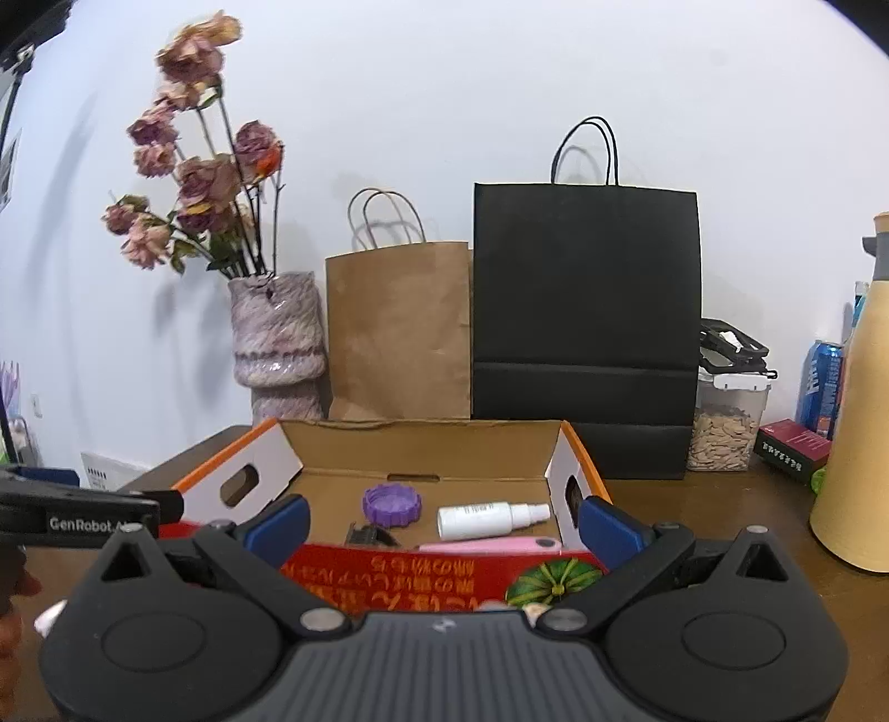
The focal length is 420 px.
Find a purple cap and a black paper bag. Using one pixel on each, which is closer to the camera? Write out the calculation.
Purple cap: pixel (387, 505), depth ~ 36.6 cm
Black paper bag: pixel (588, 276), depth ~ 40.5 cm
Compare the depths: 36.6 < 40.5
Closer to the camera: purple cap
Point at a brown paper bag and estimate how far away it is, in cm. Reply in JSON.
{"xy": [396, 301], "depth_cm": 50.7}
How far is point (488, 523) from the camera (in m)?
0.333
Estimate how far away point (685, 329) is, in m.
0.386
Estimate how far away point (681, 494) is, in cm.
39.0
